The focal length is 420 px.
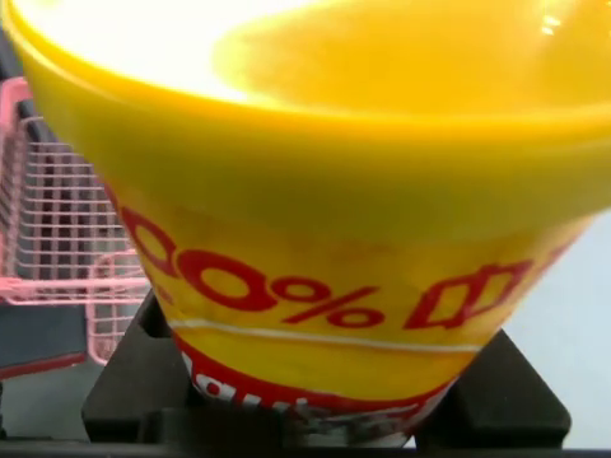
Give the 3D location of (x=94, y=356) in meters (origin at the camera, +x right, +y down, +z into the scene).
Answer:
(-0.502, 0.307, 0.957)

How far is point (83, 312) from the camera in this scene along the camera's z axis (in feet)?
3.260

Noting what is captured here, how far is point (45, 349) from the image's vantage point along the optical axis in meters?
0.945

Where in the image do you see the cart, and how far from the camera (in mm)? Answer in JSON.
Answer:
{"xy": [51, 242], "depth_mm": 585}

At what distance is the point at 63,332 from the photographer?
3.177ft

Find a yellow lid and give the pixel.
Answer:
[344, 216]

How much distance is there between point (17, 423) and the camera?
3.174ft

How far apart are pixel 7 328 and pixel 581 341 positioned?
1658 millimetres

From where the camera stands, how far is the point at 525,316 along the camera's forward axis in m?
1.412

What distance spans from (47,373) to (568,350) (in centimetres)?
152.8

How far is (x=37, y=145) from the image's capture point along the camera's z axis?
23.55 inches

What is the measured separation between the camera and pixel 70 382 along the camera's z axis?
1025 millimetres

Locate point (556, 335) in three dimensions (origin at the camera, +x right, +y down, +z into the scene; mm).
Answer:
(794, 339, 1409)

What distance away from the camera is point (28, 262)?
0.519 m

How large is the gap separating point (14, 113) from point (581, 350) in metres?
1.626
